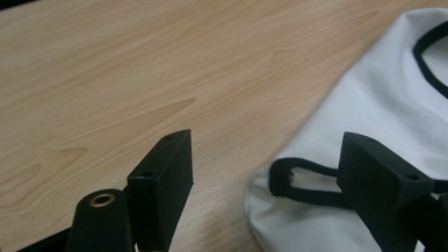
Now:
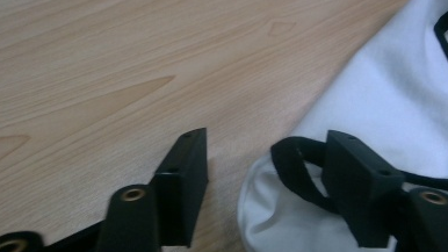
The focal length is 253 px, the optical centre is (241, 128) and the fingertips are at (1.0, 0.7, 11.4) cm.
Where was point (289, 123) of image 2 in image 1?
[288, 134]
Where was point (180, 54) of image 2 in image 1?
[199, 80]
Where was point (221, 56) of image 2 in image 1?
[232, 81]
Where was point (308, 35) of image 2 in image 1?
[304, 60]
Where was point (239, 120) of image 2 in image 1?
[248, 132]
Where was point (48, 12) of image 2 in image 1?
[94, 51]
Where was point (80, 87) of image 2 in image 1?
[122, 110]
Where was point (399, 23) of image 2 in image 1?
[379, 48]
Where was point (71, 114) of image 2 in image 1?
[116, 131]
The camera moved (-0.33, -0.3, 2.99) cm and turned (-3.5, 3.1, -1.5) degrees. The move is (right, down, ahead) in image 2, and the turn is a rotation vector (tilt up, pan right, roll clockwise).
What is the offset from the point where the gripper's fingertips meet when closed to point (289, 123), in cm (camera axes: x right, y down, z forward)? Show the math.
In image 1: (288, 134)
Lens distortion: small
Corrected for the turn = (288, 134) rotated by (3.5, -3.1, 1.5) degrees = (274, 120)
Parallax in x = 274 − 289 = -15 px
Pixels from centre = 274 − 241 = 33 px
Depth = (focal length × move right − pixels from centre × move ahead) / parallax = (253 × (-0.33) − 33 × 2.99) / (-15) = (-83.49 − 98.67) / (-15) = -182.16 / (-15) = 12.1 cm
Right of the camera = (x − centre x) × depth / focal length = (289 − 241) × 12.1 / 253 = 2.3 cm
Down from the camera = (y − centre y) × depth / focal length = (123 − 128) × 12.1 / 253 = -0.2 cm
From the fingertips = (right, down, depth) − fingertips = (2.3, -0.2, 12.1) − (1.0, 0.7, 11.4) = (1.3, -0.9, 0.7) cm
Between the fingers? maybe
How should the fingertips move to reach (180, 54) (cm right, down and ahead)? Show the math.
In image 1: (199, 80)
Lens distortion: small
Corrected for the turn = (199, 80) rotated by (3.5, -3.1, 1.5) degrees = (186, 62)
Parallax in y = 62 − 54 = 8 px, too small to triangulate
Depth ≈ 14.4 cm
Right of the camera = (x − centre x) × depth / focal length = (180 − 241) × 14.4 / 253 = -3.5 cm
Down from the camera = (y − centre y) × depth / focal length = (54 − 128) × 14.4 / 253 = -4.2 cm
From the fingertips = (right, down, depth) − fingertips = (-3.5, -4.2, 14.4) − (1.0, 0.7, 11.4) = (-4.5, -4.9, 3.0) cm
Between the fingers? no
